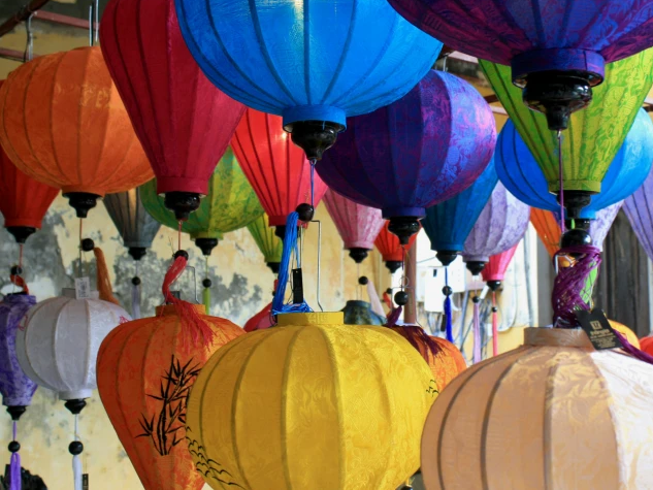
### Tell me the distance between the camera and the blue lantern located at (612,185). (Unit: centimetres)
258 cm

### Which is closest to the camera between the purple lantern located at (413,152) and the silk lantern located at (569,419)?
The silk lantern

### Find the distance between the green lantern located at (585,123) and the camera. (Unit: centimetres)
223 cm

### I'm trying to tell which is farther from the camera, the spot at (496,4) or the spot at (73,133).
The spot at (73,133)

